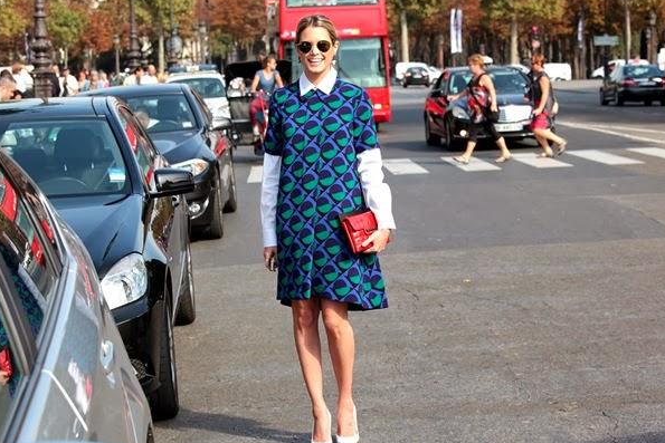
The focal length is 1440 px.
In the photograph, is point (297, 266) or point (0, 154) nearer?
point (0, 154)

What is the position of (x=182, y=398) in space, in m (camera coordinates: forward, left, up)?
(7.24, 0.75, -0.90)

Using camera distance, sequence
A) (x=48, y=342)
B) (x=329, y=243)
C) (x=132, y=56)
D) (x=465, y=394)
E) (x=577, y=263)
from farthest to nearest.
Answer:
(x=132, y=56), (x=577, y=263), (x=465, y=394), (x=329, y=243), (x=48, y=342)

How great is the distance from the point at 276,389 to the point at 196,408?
50cm

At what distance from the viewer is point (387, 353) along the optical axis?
818cm

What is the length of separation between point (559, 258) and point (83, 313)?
861 cm

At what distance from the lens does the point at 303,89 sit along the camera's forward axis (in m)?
5.96

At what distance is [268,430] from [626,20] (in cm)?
7602

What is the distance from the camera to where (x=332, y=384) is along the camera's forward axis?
7466mm

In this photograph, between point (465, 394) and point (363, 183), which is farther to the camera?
point (465, 394)

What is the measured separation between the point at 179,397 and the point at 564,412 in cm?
195

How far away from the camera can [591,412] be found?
21.8 feet

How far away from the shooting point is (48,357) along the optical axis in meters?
2.91

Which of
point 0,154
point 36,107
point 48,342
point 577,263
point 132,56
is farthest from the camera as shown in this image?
point 132,56

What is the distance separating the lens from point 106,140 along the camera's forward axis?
847 cm

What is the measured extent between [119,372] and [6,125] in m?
5.09

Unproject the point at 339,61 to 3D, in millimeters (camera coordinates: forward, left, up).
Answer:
(34293, -160, 3811)

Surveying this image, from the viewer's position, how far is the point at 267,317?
954cm

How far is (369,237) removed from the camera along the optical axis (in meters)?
5.92

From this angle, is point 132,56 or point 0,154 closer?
point 0,154

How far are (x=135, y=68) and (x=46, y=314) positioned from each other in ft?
140

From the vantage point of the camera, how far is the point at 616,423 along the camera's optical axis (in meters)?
6.42

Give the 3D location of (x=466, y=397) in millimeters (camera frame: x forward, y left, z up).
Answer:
(7008, -654, -861)
